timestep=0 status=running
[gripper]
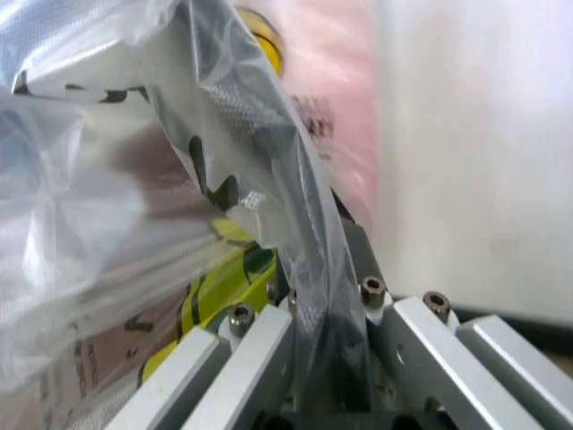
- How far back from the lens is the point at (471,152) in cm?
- In this image, the depth of the point at (471,152) is roughly 33.5 cm.
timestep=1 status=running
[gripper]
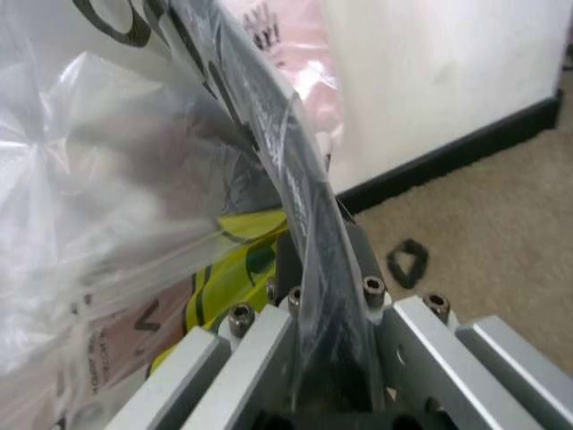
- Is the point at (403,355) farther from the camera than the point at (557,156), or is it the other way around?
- Out of the point at (403,355) and the point at (557,156), the one further from the camera is the point at (557,156).
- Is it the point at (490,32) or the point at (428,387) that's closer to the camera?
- For the point at (490,32) versus the point at (428,387), closer to the camera is the point at (428,387).
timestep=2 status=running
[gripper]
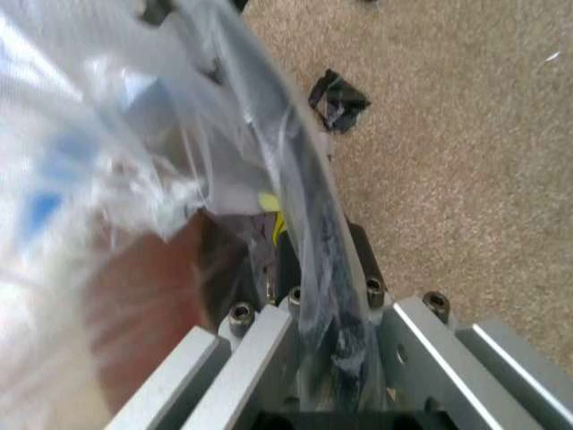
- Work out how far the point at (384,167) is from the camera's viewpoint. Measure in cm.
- The distance between the lens and the point at (384,167) is 31.4 cm.
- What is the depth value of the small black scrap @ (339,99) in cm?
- The small black scrap @ (339,99) has a depth from the camera of 33.5 cm.
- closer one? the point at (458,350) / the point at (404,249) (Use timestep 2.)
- Checking the point at (458,350) against the point at (404,249), the one with less depth is the point at (458,350).
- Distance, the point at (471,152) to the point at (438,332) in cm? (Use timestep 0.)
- The actual distance between the point at (471,152) and the point at (438,332) is close to 32.7 cm.
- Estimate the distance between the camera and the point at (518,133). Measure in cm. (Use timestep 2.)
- The depth of the point at (518,133) is 25.4 cm.
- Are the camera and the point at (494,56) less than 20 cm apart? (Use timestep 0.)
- no
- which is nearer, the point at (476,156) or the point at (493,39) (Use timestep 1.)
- In the comparison between the point at (476,156) and the point at (493,39), the closer to the camera is the point at (493,39).
